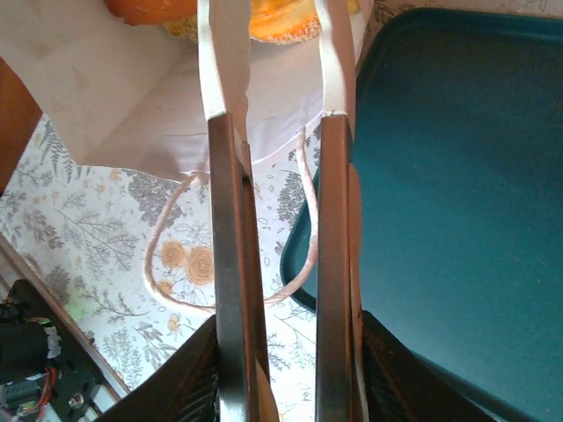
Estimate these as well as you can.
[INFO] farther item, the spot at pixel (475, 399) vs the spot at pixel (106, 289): the spot at pixel (106, 289)
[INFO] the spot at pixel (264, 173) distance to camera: 0.335 m
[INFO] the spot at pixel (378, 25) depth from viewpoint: 0.307 m
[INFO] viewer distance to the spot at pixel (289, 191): 0.321 m
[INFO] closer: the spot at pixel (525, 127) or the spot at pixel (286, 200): the spot at pixel (525, 127)
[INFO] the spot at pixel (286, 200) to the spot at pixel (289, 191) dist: 0.009 m
